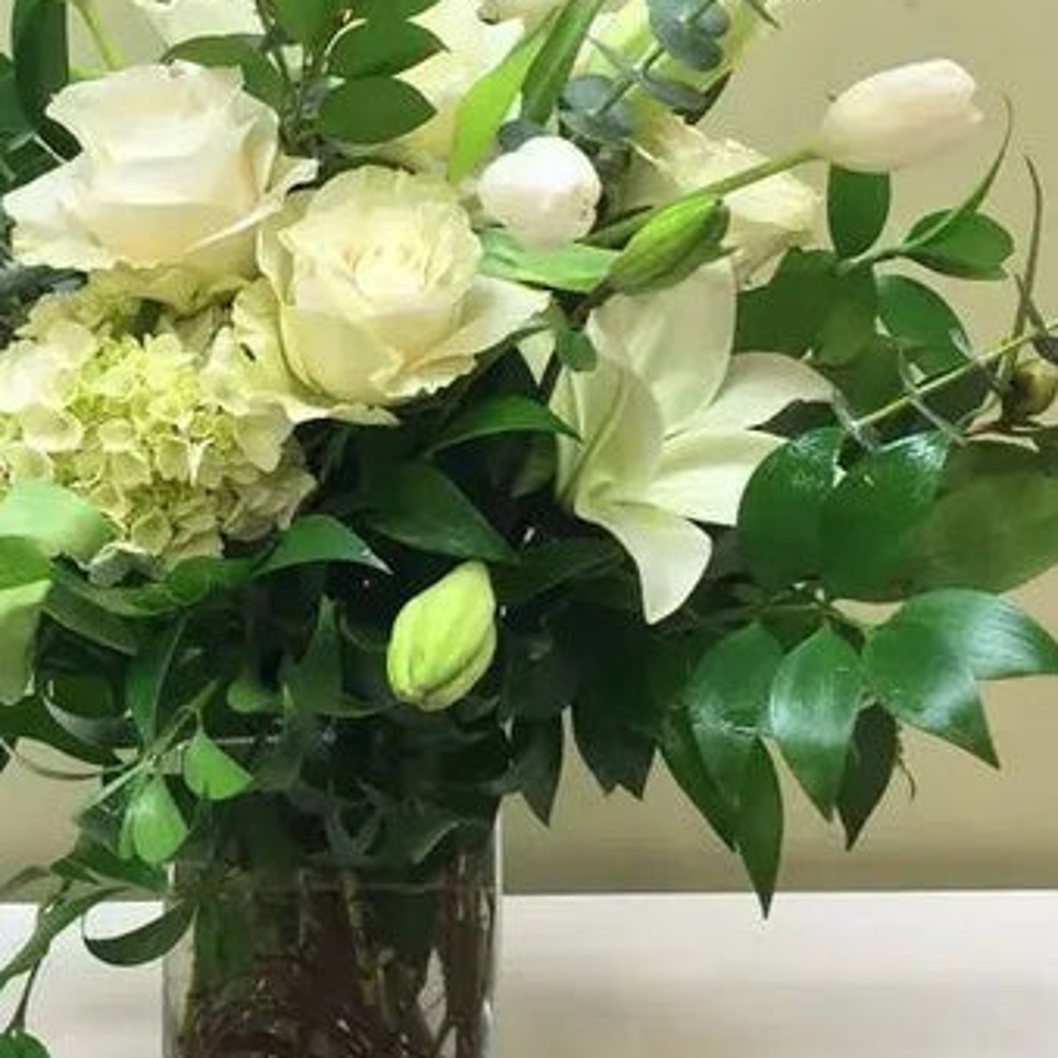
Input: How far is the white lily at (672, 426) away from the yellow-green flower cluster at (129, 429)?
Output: 18.8 cm
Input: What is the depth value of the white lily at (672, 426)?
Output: 116.0 cm
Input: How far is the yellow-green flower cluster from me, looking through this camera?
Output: 108.8 cm
